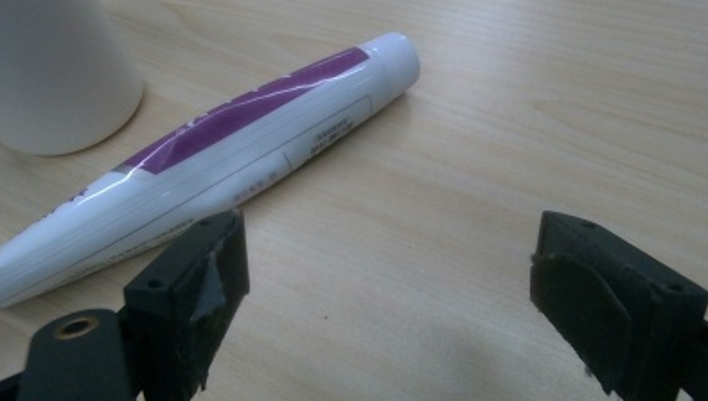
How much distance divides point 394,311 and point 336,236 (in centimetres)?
3.6

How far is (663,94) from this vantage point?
0.185 meters

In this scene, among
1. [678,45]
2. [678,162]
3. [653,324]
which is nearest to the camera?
[653,324]

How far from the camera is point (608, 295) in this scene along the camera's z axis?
69 millimetres

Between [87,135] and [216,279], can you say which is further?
[87,135]

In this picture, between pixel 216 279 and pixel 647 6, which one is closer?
pixel 216 279

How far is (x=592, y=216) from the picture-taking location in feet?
0.500

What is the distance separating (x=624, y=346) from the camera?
2.61 inches

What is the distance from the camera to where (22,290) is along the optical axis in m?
0.128

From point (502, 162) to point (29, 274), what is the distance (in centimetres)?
18.1

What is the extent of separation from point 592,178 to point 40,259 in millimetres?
208

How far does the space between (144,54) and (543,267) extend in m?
0.228

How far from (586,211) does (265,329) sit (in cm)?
13.1

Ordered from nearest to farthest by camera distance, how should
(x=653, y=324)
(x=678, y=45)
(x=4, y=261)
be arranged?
(x=653, y=324)
(x=4, y=261)
(x=678, y=45)

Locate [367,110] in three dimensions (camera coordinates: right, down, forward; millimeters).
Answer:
(6, -39, 169)

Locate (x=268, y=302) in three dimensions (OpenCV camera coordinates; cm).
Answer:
(-3.1, 3.7, 13.9)

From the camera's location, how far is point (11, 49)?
0.460 feet

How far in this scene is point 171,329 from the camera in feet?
0.212

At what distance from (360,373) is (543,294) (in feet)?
0.212

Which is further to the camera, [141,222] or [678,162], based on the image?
[678,162]

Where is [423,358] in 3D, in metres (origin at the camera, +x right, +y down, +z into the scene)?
(0.023, 0.052, 0.127)

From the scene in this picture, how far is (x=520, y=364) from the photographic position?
125 millimetres

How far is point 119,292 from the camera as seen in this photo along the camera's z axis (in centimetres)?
14.3
